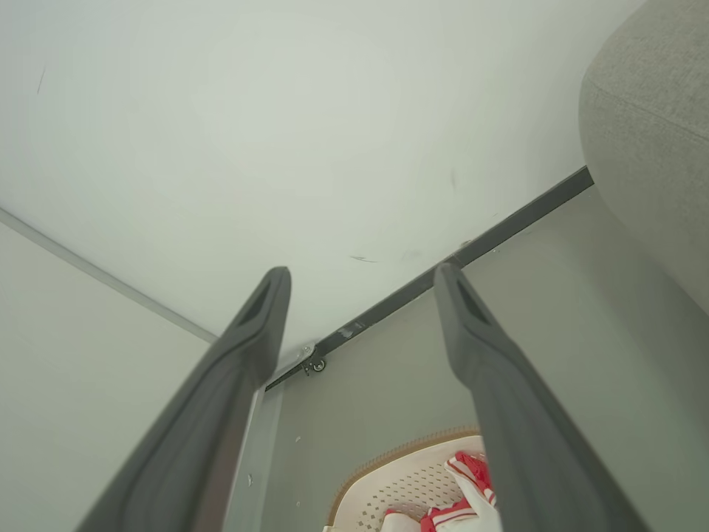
Out of the point at (x=660, y=207) and the point at (x=83, y=139), which is closer in? Answer in a sentence. Answer: I'd say the point at (x=660, y=207).
Out of the point at (x=540, y=85) and the point at (x=688, y=46), which is closer in? Answer in a sentence. Answer: I'd say the point at (x=688, y=46).
Out of the point at (x=699, y=97) and the point at (x=523, y=218), which is closer in? Answer in a sentence. Answer: I'd say the point at (x=699, y=97).
